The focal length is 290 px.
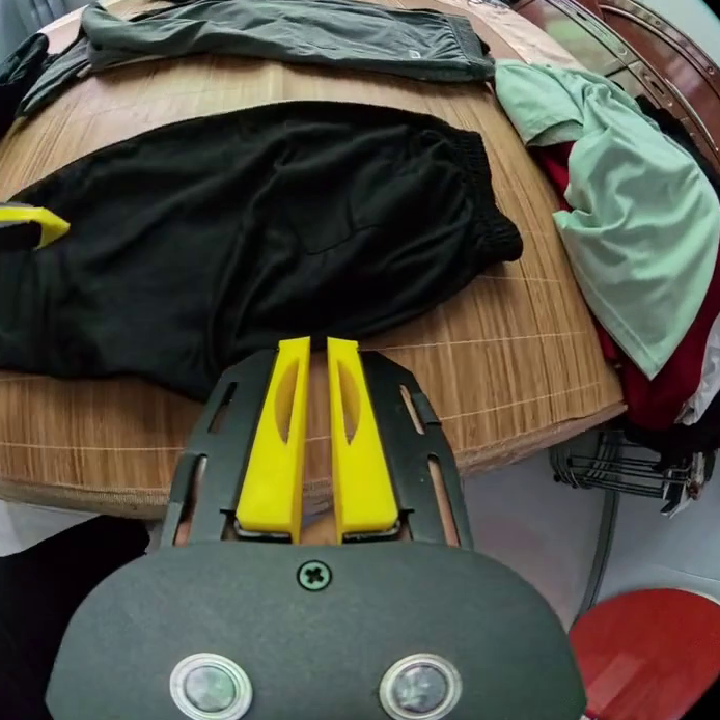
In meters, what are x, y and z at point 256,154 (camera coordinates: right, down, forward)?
(-0.086, -0.185, 0.210)

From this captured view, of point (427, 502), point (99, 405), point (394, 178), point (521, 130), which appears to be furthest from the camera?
point (521, 130)

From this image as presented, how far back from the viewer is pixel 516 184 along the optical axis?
12.58 inches

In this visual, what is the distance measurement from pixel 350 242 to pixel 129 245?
7.47 inches

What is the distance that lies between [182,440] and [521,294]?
0.347m

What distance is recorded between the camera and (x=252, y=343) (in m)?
0.195

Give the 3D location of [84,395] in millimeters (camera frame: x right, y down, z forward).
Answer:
(-221, 31, 166)

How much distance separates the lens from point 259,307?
7.77 inches

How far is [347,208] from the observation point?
0.761ft

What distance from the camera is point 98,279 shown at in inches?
6.82

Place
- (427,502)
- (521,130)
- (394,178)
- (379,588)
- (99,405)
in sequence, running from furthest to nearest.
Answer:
(521,130) > (394,178) > (99,405) > (427,502) > (379,588)

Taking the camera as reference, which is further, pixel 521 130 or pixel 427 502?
pixel 521 130

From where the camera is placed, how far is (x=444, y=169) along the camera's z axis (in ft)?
0.780

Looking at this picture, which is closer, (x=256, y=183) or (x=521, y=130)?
(x=256, y=183)

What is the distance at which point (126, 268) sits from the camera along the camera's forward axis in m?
0.181

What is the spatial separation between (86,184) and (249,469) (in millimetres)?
323

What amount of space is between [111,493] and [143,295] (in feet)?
0.539

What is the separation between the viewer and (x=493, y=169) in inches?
12.34

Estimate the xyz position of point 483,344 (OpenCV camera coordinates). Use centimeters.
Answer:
(11.7, -1.4, 26.2)

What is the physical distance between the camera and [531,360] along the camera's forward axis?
0.904ft

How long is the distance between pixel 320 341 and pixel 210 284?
0.095m

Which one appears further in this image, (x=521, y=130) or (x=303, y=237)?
(x=521, y=130)

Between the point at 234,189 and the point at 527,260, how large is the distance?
314mm
